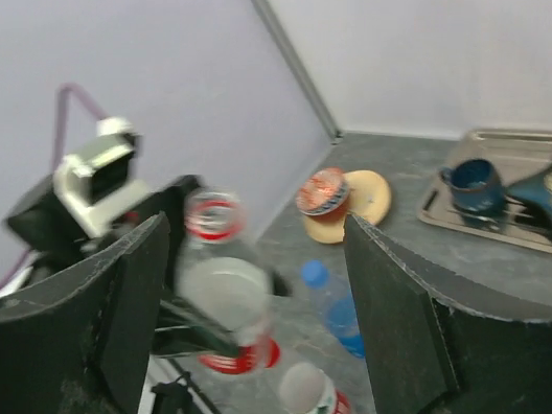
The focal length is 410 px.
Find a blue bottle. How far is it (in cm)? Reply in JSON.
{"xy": [331, 299], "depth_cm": 52.2}
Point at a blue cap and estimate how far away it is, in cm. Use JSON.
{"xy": [313, 271], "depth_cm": 51.5}
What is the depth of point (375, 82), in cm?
94.5
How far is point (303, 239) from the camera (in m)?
0.90
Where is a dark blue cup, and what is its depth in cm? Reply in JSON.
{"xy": [474, 182], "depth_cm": 72.5}
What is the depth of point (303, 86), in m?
1.09
